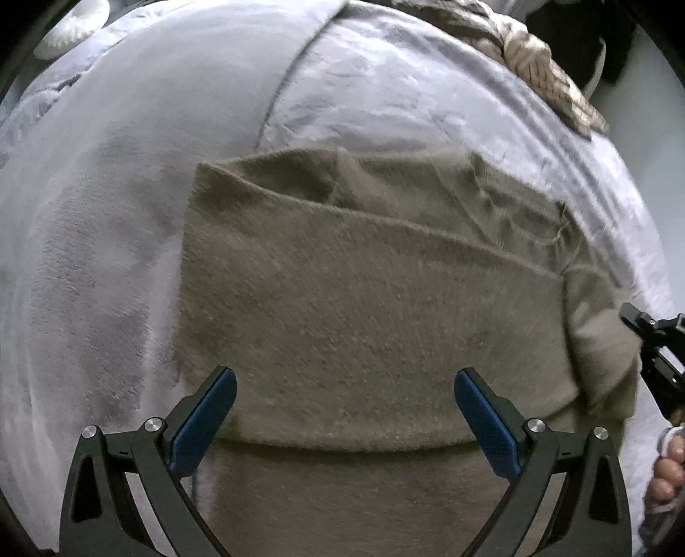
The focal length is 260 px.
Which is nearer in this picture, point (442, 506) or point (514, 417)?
point (514, 417)

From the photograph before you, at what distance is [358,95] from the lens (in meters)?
0.173

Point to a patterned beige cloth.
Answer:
(535,64)

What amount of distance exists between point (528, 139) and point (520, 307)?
7.45 inches

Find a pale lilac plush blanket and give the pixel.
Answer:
(107, 214)

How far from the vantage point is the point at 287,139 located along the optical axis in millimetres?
150

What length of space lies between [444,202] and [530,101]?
25.8 centimetres

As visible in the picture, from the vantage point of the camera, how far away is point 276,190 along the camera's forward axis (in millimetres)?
142

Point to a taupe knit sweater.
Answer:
(364, 321)

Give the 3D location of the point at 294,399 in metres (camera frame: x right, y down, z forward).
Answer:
(-0.024, 0.052, 0.119)

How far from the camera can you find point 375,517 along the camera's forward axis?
0.109 meters

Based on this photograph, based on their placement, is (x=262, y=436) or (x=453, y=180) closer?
(x=262, y=436)

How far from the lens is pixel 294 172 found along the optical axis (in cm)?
14.3

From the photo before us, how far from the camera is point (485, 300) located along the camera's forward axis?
0.489ft

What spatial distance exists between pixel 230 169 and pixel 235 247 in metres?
0.050

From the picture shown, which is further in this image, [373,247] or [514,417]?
[373,247]

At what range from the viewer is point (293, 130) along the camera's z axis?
15.2 centimetres

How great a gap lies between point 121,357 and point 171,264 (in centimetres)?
5.6

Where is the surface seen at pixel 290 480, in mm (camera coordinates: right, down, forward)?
(-27, 96, 108)

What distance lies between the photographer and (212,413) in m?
0.079
